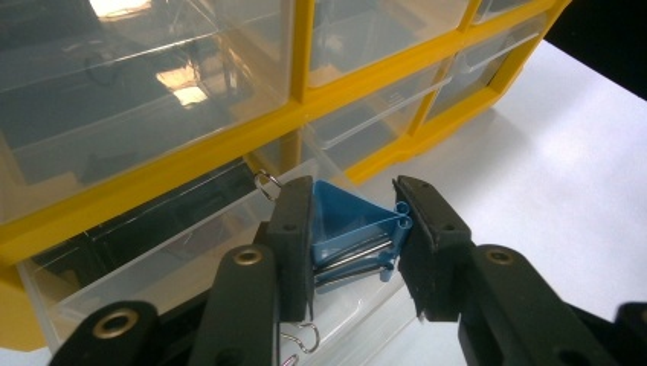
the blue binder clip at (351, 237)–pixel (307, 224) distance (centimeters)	1.5
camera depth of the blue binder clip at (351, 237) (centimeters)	8.9
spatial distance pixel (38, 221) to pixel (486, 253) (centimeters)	13.1
